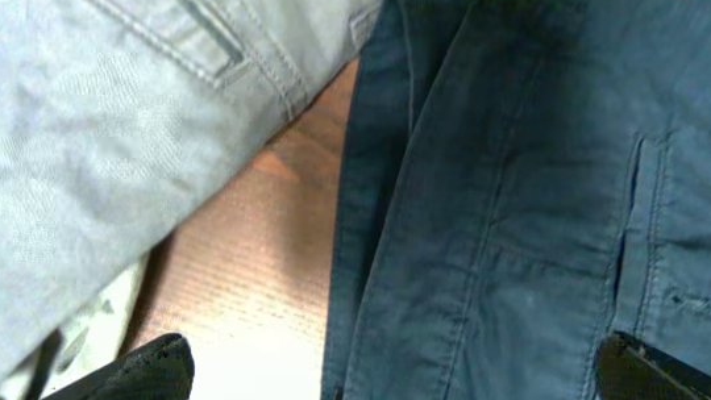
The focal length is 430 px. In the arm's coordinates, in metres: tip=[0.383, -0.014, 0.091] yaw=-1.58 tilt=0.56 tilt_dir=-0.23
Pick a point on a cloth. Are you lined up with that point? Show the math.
Cloth: at (148, 67)
Going straight down, the gripper lands at: (363, 299)
Offset right in the image ≈ -0.080 m
Offset up in the image ≈ 0.085 m
Image right, in the arm's axes = (cos(yaw), sin(yaw)) = (cos(-1.58), sin(-1.58)) = (-0.009, -1.000)
Image up, in the arm's axes = (-sin(yaw), cos(yaw)) = (1.000, -0.009)
Move = offset right × image right + offset up × image up = -0.080 × (-0.009, -1.000) + 0.085 × (1.000, -0.009) = (0.086, 0.079) m
Target = tip + move = (0.383, -0.014) + (0.086, 0.079) = (0.469, 0.065) m
Distance to move = √(0.086² + 0.079²) = 0.117 m
Lined up (within 0.02 m)? 0.117 ≥ 0.02, so no
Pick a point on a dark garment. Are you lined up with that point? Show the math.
Dark garment: at (578, 178)
Going straight down, the gripper lands at: (363, 299)
Offset right in the image ≈ 0.106 m
Offset up in the image ≈ 0.058 m
Image right, in the arm's axes = (cos(yaw), sin(yaw)) = (cos(-1.58), sin(-1.58)) = (-0.009, -1.000)
Image up, in the arm's axes = (-sin(yaw), cos(yaw)) = (1.000, -0.009)
Move = offset right × image right + offset up × image up = 0.106 × (-0.009, -1.000) + 0.058 × (1.000, -0.009) = (0.057, -0.107) m
Target = tip + move = (0.383, -0.014) + (0.057, -0.107) = (0.440, -0.121) m
Distance to move = √(0.057² + (-0.107)²) = 0.121 m
Lined up (within 0.02 m)? 0.121 ≥ 0.02, so no
